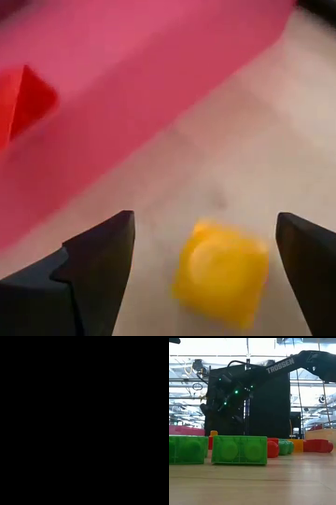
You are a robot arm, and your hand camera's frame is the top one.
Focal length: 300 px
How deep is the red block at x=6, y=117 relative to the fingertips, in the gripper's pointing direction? ~6.8 cm
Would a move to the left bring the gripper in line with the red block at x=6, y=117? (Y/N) Y
